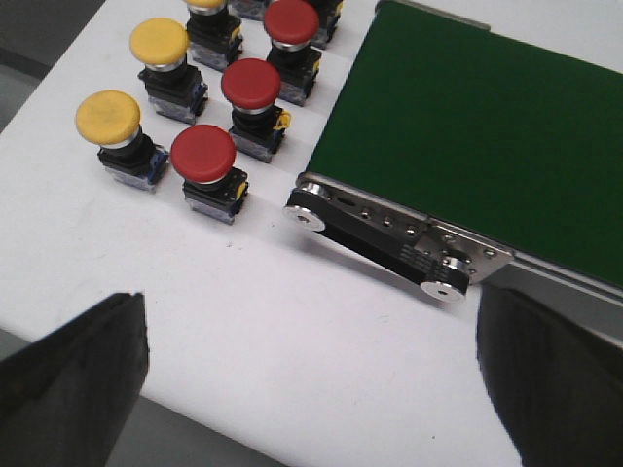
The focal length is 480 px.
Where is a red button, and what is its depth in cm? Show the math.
Location: (204, 148)
Edge pixels: (170, 153), (235, 153)
Size in pixels = 235 − 170 = 65 px
Physical size ≈ 3.7 cm
Depth = focal length × physical size / size in pixels = 480 × 3.7 / 65 = 27.3 cm
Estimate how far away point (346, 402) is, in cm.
29.9
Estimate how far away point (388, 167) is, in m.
0.285
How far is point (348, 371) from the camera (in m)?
0.306
